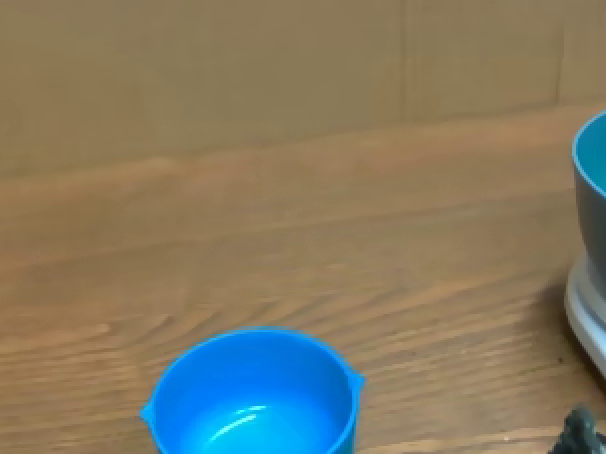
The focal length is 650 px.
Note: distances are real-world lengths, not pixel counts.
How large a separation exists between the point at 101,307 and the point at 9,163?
0.863ft

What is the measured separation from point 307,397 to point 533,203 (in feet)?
0.85

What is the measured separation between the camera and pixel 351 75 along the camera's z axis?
0.60 meters

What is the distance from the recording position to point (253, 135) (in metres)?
0.61

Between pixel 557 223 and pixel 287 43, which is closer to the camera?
pixel 557 223

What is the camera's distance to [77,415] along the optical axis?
0.33m

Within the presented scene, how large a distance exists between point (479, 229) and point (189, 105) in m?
0.29

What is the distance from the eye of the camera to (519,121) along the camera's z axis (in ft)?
2.00

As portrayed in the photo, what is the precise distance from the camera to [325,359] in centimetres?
29.2

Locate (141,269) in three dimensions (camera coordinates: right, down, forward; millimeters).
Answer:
(-114, 29, 448)

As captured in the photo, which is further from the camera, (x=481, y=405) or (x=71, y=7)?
(x=71, y=7)

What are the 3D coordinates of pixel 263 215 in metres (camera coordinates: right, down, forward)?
(-0.032, -0.009, 0.500)

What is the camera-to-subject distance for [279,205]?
0.51 metres

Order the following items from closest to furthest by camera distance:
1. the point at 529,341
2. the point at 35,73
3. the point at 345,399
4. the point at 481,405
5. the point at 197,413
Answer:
the point at 345,399
the point at 197,413
the point at 481,405
the point at 529,341
the point at 35,73

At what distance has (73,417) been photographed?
0.33 meters

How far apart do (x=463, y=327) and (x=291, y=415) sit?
0.387 feet

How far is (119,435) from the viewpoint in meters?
0.32

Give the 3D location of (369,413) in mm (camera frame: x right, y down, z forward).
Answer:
(31, 91, 321)

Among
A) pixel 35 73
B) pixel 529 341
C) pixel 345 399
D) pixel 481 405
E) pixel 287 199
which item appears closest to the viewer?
pixel 345 399

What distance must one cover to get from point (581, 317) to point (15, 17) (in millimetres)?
487

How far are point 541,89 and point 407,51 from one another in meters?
0.14

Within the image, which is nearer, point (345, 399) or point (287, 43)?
point (345, 399)

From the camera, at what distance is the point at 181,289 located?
422 mm
